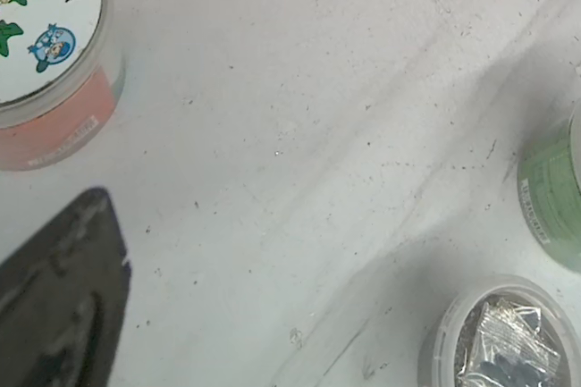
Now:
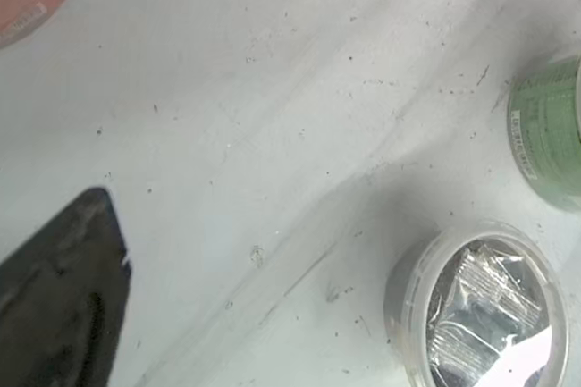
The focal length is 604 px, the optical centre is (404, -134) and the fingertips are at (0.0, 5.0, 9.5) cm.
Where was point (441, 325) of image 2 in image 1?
[468, 377]
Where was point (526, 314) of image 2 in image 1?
[547, 362]
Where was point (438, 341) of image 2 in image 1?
out of view
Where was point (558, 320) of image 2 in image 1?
[578, 367]
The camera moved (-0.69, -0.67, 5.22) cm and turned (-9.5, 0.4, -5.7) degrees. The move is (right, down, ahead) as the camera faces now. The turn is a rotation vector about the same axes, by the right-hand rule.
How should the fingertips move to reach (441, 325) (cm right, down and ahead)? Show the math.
Match in image 1: (468, 377)
Lens distortion: small
Corrected for the turn = (468, 377) rotated by (9.5, -0.4, 5.7) degrees = (416, 228)
Disparity in y = 228 - 325 = -97 px
Pixels from centre = 228 - (-134) = 362 px
Depth = (focal length * move down - pixels from centre * move ahead) / disparity = (604 * (-0.67) - 362 * 5.22) / (-97) = (-404.68 - 1889.64) / (-97) = -2294.32 / (-97) = 23.7 cm
Right of the camera ~ 1.4 cm
Down from the camera ~ 16.9 cm
From the fingertips = (right, down, depth) - fingertips = (1.4, 16.9, 23.7) - (0.0, 5.0, 9.5) = (1.4, 11.9, 14.2) cm
Between the fingers? no
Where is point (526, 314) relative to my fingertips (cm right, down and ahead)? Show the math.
Match in image 1: (547, 362)
Lens distortion: small
Corrected for the turn = (547, 362) rotated by (9.5, -0.4, 5.7) degrees = (487, 223)
Disparity in y = 223 - 314 = -91 px
Pixels from centre = 223 - (-134) = 357 px
Depth = (focal length * move down - pixels from centre * move ahead) / disparity = (604 * (-0.67) - 357 * 5.22) / (-91) = (-404.68 - 1863.54) / (-91) = -2268.22 / (-91) = 24.9 cm
Right of the camera ~ 4.9 cm
Down from the camera ~ 17.3 cm
From the fingertips = (right, down, depth) - fingertips = (4.9, 17.3, 24.9) - (0.0, 5.0, 9.5) = (4.9, 12.3, 15.4) cm
Between the fingers? no
